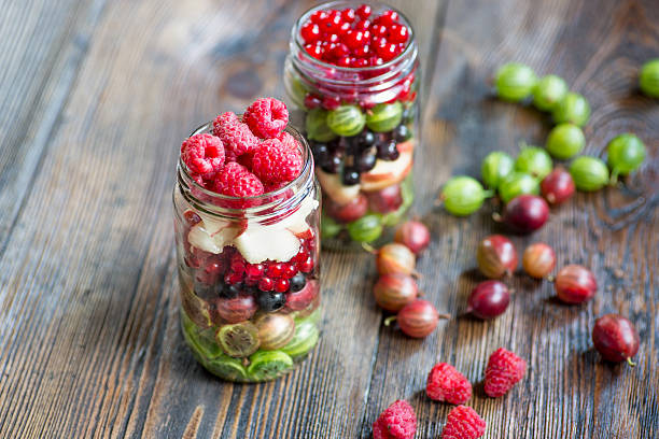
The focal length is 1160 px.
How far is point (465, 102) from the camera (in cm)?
71.7
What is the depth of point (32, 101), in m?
0.680
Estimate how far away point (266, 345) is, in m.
0.555
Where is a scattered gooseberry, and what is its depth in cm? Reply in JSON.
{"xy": [417, 319], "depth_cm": 58.4}
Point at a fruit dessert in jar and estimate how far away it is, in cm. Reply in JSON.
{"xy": [249, 244], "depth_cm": 51.1}
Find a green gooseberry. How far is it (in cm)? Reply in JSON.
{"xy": [463, 195], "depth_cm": 63.9}
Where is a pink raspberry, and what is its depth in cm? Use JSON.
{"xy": [277, 161], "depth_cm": 50.2}
